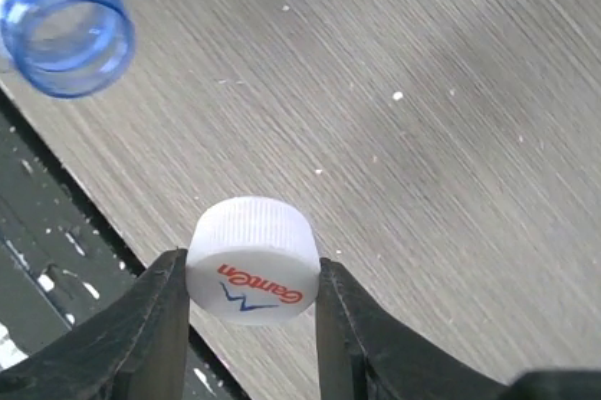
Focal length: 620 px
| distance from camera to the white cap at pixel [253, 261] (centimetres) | 13.0 |
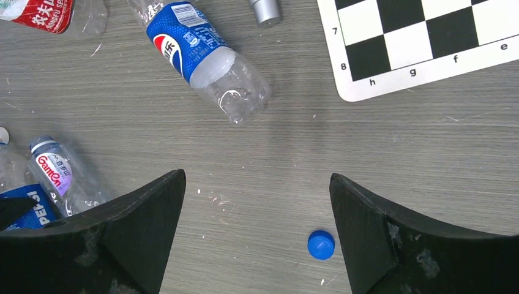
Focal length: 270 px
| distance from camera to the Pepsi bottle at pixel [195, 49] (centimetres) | 26.0 |
